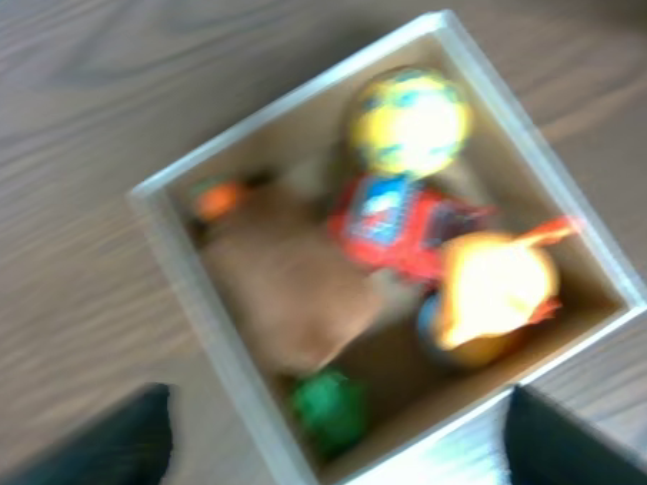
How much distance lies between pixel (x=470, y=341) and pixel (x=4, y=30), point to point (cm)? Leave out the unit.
43.7
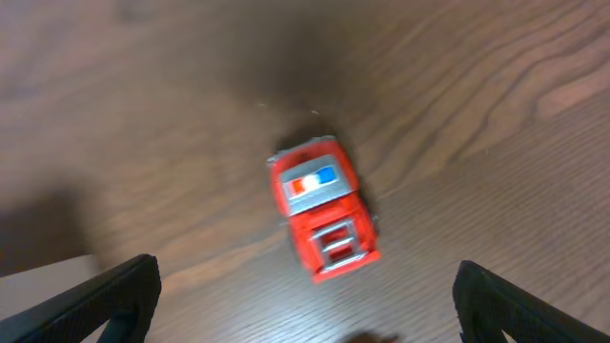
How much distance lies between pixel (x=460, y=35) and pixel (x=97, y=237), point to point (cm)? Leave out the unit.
35.9
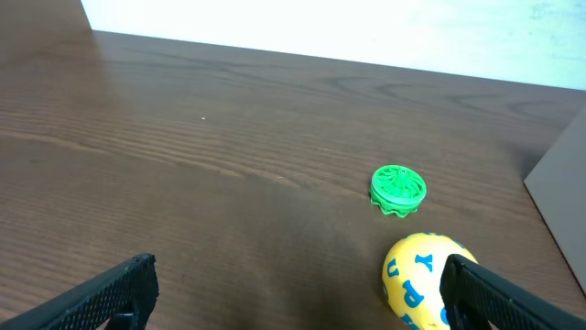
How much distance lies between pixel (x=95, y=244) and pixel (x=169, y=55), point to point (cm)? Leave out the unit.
40.5
